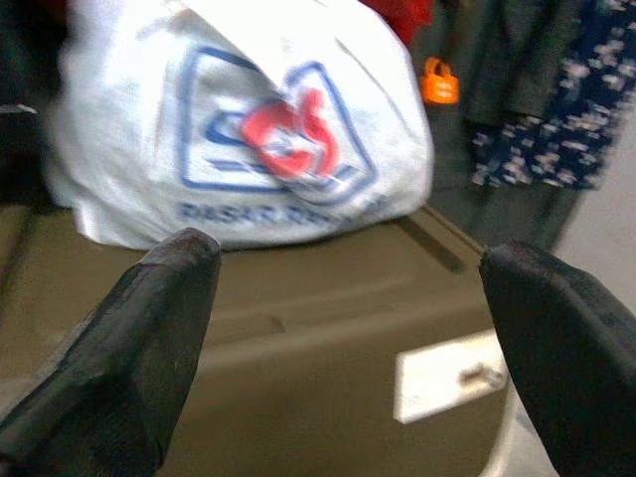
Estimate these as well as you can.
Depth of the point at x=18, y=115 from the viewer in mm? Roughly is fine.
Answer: It's 255 millimetres away.
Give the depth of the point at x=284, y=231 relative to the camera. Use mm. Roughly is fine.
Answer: About 335 millimetres.
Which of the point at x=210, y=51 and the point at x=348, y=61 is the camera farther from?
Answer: The point at x=348, y=61 is the farther one.
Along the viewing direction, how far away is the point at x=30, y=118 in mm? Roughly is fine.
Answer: Depth: 259 millimetres.
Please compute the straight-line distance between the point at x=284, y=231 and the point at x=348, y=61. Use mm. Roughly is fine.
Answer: I'd say 147 millimetres.
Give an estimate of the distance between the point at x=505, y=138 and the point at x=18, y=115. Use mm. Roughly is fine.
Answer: Estimated: 872 millimetres.
